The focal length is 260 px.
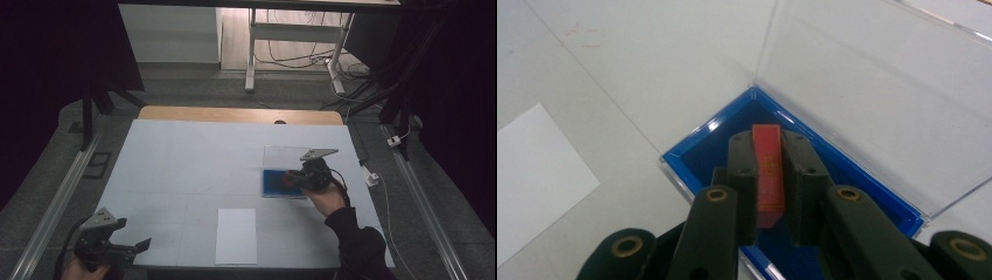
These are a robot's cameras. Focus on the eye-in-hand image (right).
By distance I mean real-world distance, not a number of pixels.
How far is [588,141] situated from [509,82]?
0.118 metres

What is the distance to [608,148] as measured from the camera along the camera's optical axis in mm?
195

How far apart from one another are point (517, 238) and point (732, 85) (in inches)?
7.11

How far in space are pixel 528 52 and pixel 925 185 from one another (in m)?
0.360

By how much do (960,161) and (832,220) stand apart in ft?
0.516

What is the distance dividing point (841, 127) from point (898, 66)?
3.03 inches

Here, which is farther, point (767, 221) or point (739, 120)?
point (739, 120)

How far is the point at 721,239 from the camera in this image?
5.5 cm

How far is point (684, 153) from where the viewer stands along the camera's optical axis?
17.0cm

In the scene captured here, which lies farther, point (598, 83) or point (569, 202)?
point (598, 83)

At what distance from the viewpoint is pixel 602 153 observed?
0.634 feet

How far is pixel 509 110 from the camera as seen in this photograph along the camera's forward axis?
22.2 centimetres

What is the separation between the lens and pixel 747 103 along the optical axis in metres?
0.185

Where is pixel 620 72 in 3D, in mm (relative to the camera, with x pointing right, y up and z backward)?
(-111, 60, -232)

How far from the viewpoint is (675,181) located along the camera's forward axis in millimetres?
178

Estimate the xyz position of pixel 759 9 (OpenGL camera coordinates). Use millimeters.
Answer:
(15, 131, -260)

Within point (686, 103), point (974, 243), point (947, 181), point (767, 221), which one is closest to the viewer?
point (974, 243)

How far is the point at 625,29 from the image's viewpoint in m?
0.262

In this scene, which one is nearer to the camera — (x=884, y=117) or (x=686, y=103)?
(x=884, y=117)

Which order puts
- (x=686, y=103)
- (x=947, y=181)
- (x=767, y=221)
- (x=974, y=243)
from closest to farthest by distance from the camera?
(x=974, y=243) → (x=767, y=221) → (x=947, y=181) → (x=686, y=103)

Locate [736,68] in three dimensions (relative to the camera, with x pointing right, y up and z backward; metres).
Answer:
(-0.007, 0.061, -0.224)

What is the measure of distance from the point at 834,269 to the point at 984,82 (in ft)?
0.715

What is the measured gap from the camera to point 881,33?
23.0 cm
